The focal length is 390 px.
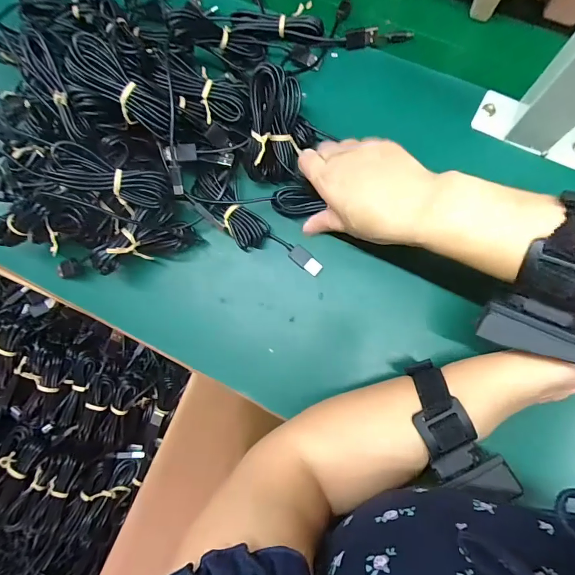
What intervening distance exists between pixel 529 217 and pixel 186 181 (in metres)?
0.278

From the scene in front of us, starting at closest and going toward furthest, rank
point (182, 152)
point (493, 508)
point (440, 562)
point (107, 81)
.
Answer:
point (440, 562)
point (493, 508)
point (107, 81)
point (182, 152)

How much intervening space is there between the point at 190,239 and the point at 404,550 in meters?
0.283

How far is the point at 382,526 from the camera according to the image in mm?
203

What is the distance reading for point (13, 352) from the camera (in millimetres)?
423

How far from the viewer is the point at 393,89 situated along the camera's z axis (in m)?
0.409

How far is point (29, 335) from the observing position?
419 mm

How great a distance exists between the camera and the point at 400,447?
0.871 feet

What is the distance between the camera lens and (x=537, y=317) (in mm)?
242

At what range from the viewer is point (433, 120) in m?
0.422

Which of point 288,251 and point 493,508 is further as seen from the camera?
point 288,251

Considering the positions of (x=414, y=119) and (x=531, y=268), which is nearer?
(x=531, y=268)

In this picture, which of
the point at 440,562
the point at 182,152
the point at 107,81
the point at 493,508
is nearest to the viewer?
the point at 440,562

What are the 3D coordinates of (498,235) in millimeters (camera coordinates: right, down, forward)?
(125, -31, 231)

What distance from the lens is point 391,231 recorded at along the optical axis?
267mm

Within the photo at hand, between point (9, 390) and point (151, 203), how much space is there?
0.288m

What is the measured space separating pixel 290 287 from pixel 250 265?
44 mm

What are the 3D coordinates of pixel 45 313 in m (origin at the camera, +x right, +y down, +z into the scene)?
(-0.278, 0.030, 0.448)

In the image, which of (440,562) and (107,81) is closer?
(440,562)

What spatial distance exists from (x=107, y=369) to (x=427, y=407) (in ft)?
1.079

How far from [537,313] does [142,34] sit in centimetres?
40.6

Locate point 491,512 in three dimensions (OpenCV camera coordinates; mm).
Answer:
(113, 125, 217)

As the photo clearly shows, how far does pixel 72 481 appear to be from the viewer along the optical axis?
17.01 inches
